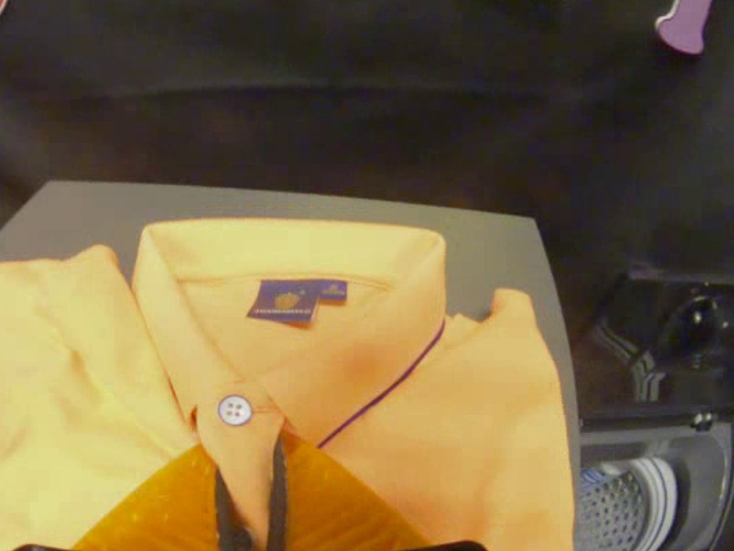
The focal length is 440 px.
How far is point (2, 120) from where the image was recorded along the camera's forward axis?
49.4 cm

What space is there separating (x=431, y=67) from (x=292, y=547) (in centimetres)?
56.8

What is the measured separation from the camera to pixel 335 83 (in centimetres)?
51.5

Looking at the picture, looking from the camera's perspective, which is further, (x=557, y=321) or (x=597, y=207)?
(x=597, y=207)

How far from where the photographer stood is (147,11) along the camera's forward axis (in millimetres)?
406

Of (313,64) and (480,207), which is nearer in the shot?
(313,64)

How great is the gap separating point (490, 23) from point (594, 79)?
0.596 ft

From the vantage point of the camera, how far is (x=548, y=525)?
0.437 ft

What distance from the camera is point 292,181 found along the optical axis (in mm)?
626

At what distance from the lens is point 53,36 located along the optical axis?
40.3cm

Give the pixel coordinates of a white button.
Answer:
(234,408)

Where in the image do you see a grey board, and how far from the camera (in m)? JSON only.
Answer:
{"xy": [55, 222], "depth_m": 0.267}

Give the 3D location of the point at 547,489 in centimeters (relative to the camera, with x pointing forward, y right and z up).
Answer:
(14.6, 8.0, -9.6)

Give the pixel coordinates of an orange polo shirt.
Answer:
(27, 412)

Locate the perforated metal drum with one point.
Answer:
(619, 514)

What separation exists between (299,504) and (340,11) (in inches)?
21.44

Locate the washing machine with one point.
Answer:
[714, 480]

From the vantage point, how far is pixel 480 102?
53.7cm

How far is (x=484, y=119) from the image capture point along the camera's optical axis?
0.555m

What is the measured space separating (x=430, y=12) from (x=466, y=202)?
0.324 m

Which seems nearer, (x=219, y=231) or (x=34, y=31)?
(x=219, y=231)

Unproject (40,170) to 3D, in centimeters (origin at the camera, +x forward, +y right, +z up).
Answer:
(58.1, -55.2, 21.3)
